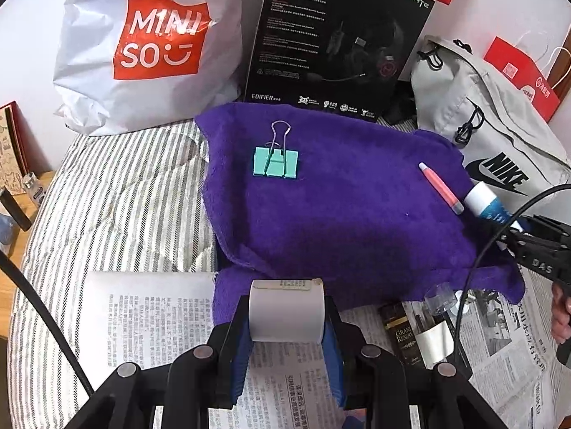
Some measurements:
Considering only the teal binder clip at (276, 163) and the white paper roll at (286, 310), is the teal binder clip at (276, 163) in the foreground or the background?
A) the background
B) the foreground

A)

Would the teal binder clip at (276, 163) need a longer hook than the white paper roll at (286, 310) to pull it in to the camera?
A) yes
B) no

A)

